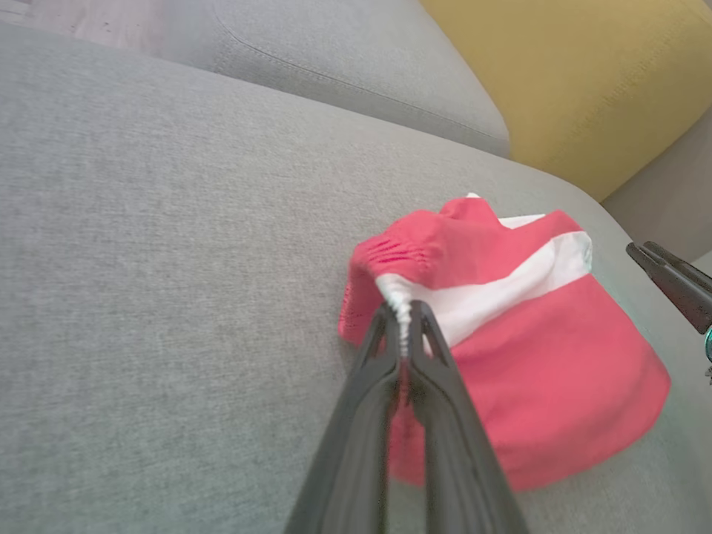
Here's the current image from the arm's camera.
**Question:** Of the spot at pixel column 53, row 41 and the yellow pillow near column 580, row 82, which lies nearer to the camera?
**Answer:** spot at pixel column 53, row 41

**Question:** Distance of the spot at pixel column 194, row 515 from the lens? Answer in centimetres. Digits only.
**Answer:** 12.4

**Question:** What's the camera's distance to the spot at pixel column 213, row 176? Answer in centimetres. Digits only.
**Answer:** 21.8

**Question:** How far is the yellow pillow near column 580, row 82 located from the spot at pixel column 213, row 176? Answer in centimetres. Digits only.
**Answer:** 69.5

**Question:** What's the depth of the spot at pixel column 303, row 219 in this frame? Answer in centimetres. Digits only.
**Answer:** 22.4

**Question:** How far away does the spot at pixel column 667, row 99 sit from the point where this was shot? Answer in centimetres. Digits only.
**Answer:** 58.8

**Question:** How far is the spot at pixel column 166, row 64 from where the picture was taken? Answer in centimetres. Digits only.
**Answer:** 28.0

